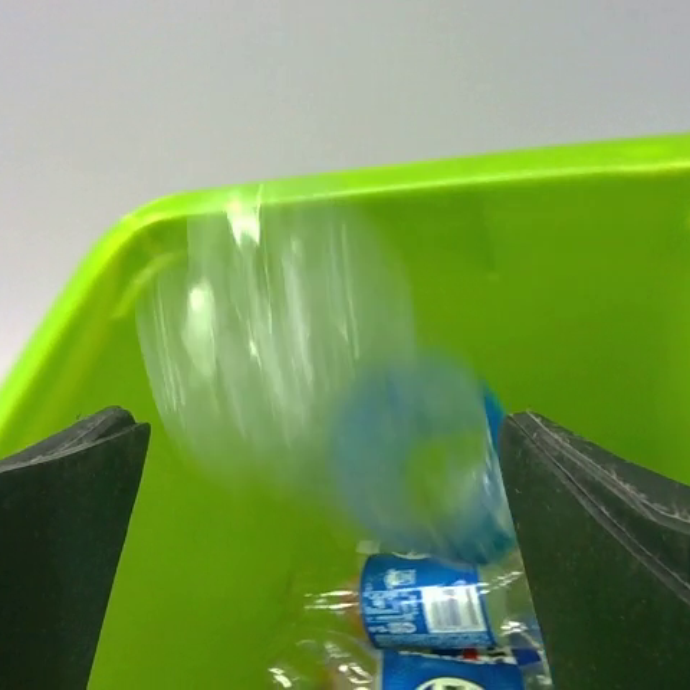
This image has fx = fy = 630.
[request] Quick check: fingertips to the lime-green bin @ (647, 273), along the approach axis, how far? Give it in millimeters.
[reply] Counting only the direction the gripper points, the lime-green bin @ (647, 273) is ahead of the jaw tips by 91 millimeters.
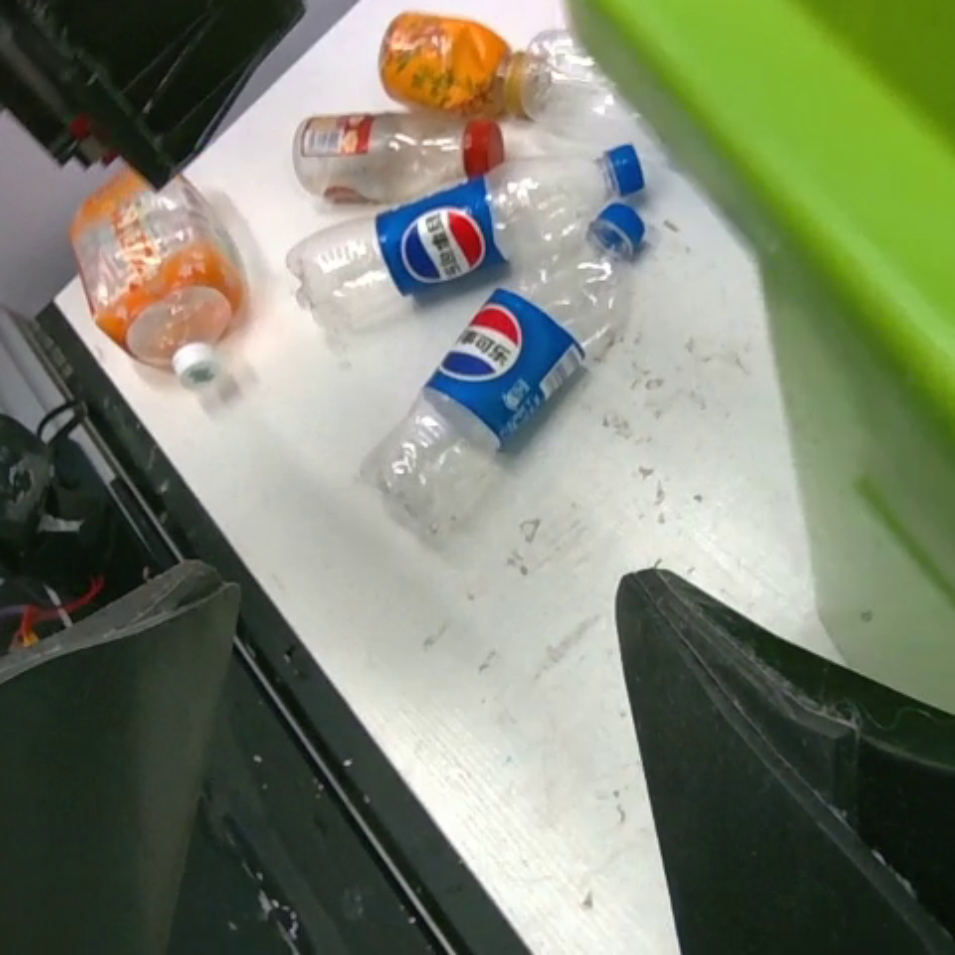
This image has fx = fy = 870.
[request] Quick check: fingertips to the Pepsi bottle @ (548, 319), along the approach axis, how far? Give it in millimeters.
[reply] Counting only the direction the gripper points, the Pepsi bottle @ (548, 319) is ahead of the jaw tips by 313 millimeters.
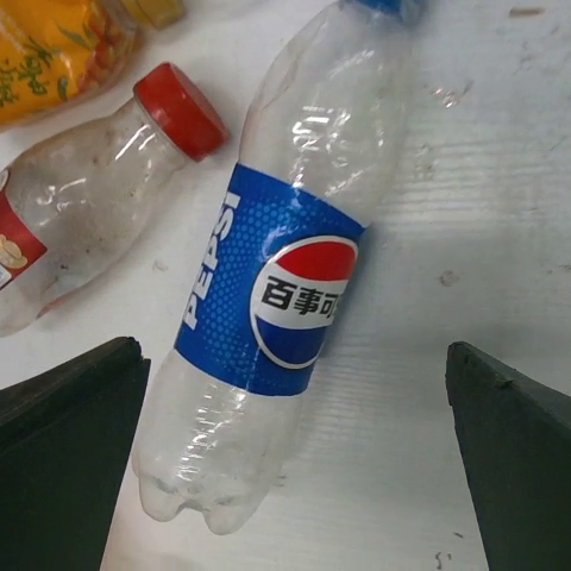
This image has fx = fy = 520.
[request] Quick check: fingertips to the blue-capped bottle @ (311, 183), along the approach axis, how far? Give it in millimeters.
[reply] Counting only the direction the gripper points, the blue-capped bottle @ (311, 183) is ahead of the jaw tips by 68 millimeters.
